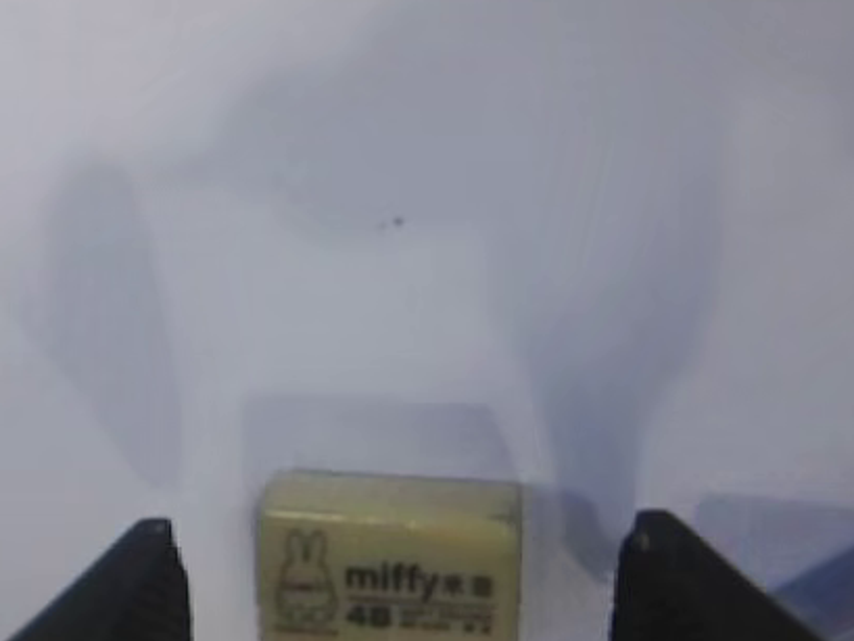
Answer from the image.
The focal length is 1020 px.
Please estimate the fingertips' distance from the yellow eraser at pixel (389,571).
around 0.4 centimetres
